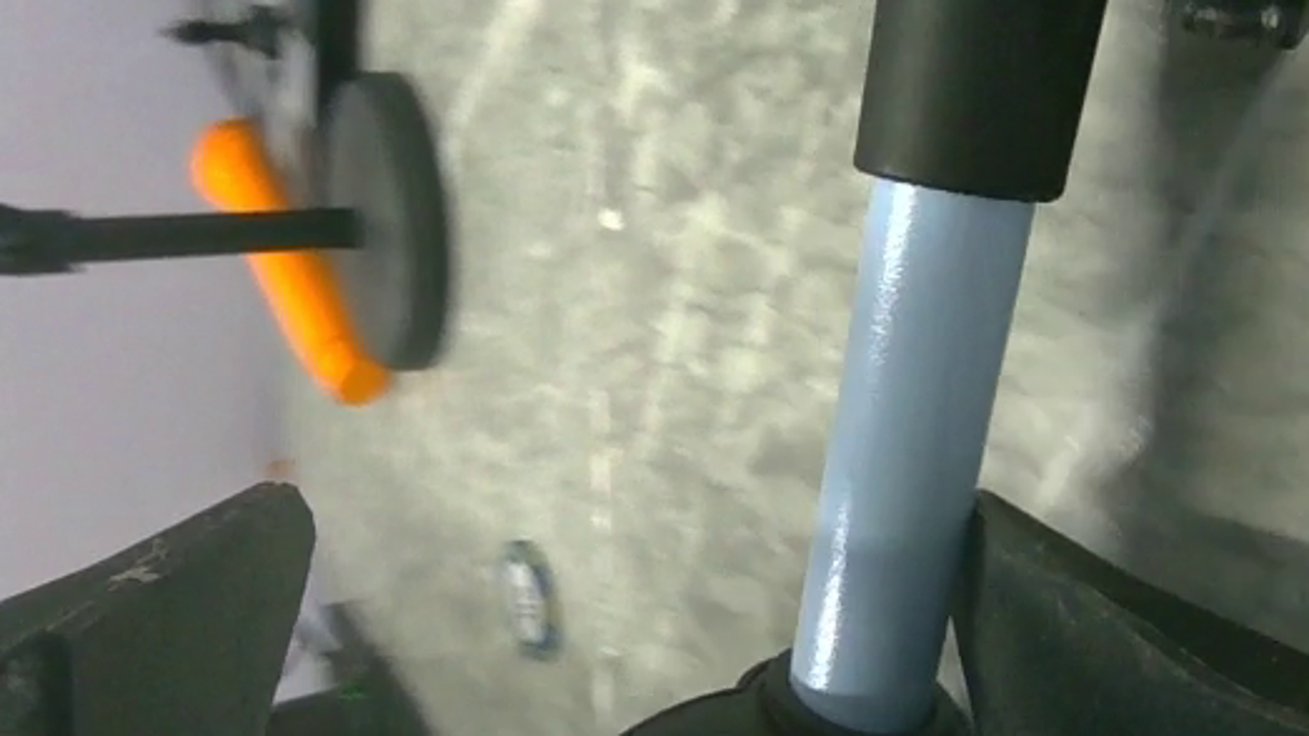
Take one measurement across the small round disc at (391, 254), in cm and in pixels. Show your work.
Real size ~ 10.9 cm
Edges: (368, 73), (407, 368)
Size in pixels = sqrt((407 - 368)**2 + (368 - 73)**2) = 298 px
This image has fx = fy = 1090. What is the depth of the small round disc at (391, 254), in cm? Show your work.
Distance = focal length * real size / size in pixels = 1090 * 10.9 / 298 = 39.9 cm
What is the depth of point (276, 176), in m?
0.55
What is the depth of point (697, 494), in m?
0.25
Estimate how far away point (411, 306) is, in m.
0.39
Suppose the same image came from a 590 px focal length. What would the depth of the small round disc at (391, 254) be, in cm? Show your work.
Distance = focal length * real size / size in pixels = 590 * 10.9 / 298 = 21.6 cm
